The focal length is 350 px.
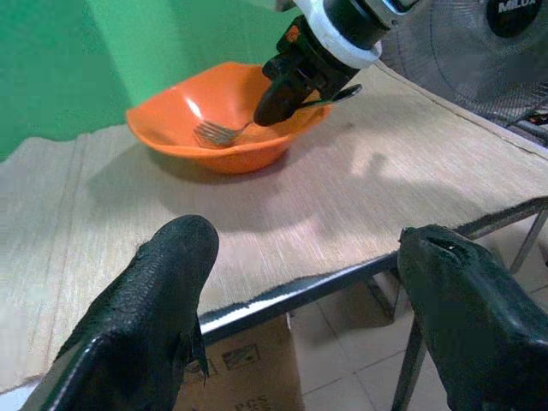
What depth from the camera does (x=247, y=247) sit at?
10.20 inches

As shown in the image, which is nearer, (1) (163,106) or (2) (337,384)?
(1) (163,106)

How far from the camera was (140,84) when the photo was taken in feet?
1.382

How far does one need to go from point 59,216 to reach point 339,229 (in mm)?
252

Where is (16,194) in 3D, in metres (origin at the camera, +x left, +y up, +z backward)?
(0.263, 0.011, -0.349)

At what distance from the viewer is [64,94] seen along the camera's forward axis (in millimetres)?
400

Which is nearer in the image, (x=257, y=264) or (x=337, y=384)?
(x=257, y=264)

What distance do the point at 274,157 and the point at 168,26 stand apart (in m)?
0.220

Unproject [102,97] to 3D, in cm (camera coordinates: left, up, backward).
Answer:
(21.0, 13.0, -41.6)

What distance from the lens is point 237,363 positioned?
1.586 ft

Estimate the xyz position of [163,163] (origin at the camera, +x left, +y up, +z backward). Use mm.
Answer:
(117, 44, -360)

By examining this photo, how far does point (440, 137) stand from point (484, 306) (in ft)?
1.002

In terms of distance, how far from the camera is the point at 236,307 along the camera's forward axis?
0.224 metres

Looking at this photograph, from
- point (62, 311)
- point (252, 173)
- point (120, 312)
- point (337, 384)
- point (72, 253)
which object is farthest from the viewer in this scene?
point (337, 384)

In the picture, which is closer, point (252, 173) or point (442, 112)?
point (252, 173)

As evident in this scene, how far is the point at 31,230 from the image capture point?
30.5cm

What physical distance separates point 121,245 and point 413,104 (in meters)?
0.332

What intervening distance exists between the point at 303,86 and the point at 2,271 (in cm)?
27.4

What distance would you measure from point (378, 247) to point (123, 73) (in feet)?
1.159

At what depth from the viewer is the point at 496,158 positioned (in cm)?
29.9

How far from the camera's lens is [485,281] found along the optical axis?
6.7cm

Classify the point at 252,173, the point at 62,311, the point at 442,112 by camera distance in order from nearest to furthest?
the point at 62,311, the point at 252,173, the point at 442,112

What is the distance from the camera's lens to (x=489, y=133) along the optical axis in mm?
330
